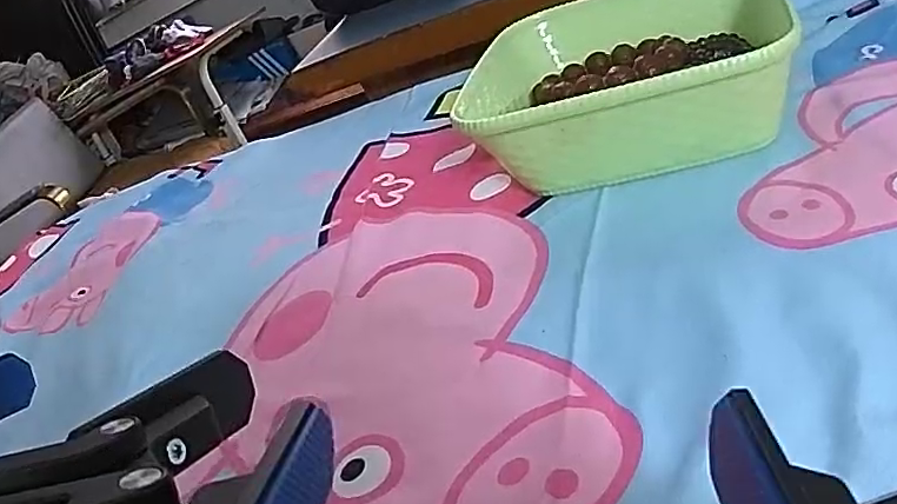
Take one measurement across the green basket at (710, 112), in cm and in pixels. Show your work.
Real span ≈ 15.6 cm
Edge pixels: (458, 128), (799, 40)
Apparent span = √((799 - 458)² + (128 - 40)²) = 352 px
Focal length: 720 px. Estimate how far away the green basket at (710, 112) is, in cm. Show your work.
Depth = focal length · real span / apparent span = 720 · 15.6 / 352 = 31.9 cm
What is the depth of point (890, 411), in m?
0.186
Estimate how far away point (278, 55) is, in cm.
209.4
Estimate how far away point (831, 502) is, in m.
0.084
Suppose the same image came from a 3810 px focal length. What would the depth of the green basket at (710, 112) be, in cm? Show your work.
Depth = focal length · real span / apparent span = 3810 · 15.6 / 352 = 168.9 cm
